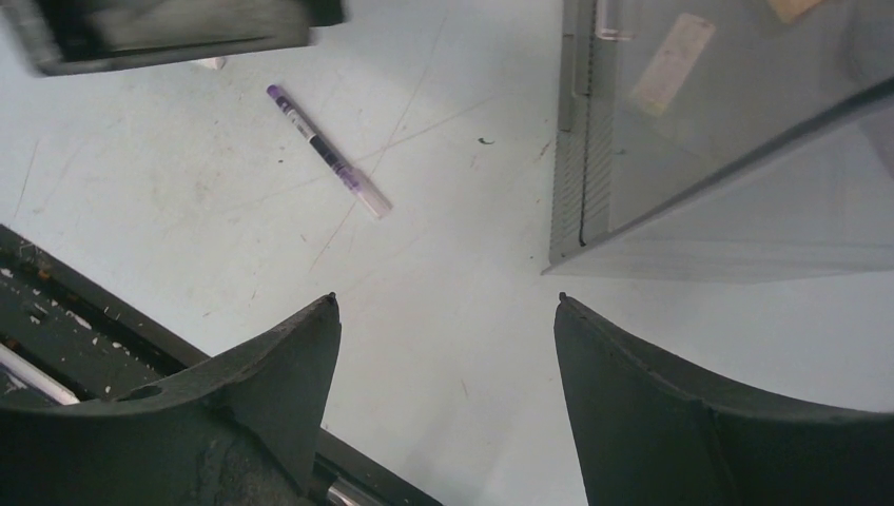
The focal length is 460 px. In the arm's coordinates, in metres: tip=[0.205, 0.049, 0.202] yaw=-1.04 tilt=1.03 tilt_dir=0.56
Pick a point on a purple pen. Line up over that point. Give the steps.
Purple pen: at (349, 174)
Going straight down, the gripper lands at: (460, 311)
Offset right in the image ~ -0.086 m
Offset up in the image ~ 0.106 m
Image right, in the arm's axes = (cos(yaw), sin(yaw)) = (cos(-1.04), sin(-1.04)) = (0.506, -0.862)
Image up, in the arm's axes = (-sin(yaw), cos(yaw)) = (0.862, 0.506)
Move = offset right * image right + offset up * image up = -0.086 * (0.506, -0.862) + 0.106 * (0.862, 0.506) = (0.048, 0.128) m
New position = tip + move = (0.205, 0.049) + (0.048, 0.128) = (0.253, 0.177) m
Distance to move = sqrt(0.048**2 + 0.128**2) = 0.137 m
Lined up before moving (within 0.02 m)? 0.137 >= 0.02, so no
